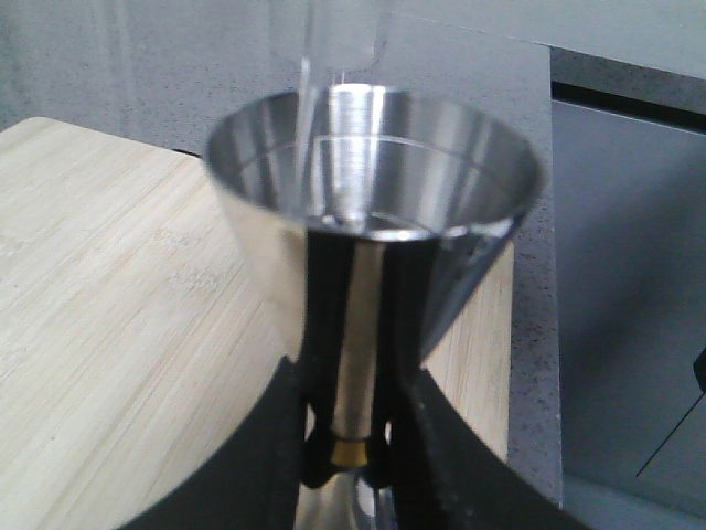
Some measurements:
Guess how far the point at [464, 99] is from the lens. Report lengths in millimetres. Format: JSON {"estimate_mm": 479}
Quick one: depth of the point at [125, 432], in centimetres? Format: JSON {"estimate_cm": 16.7}
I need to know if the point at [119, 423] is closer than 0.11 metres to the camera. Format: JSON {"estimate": false}
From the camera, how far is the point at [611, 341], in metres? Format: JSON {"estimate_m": 0.805}
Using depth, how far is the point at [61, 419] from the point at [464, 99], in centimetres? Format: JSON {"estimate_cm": 40.5}
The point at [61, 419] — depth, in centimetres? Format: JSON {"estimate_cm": 16.8}
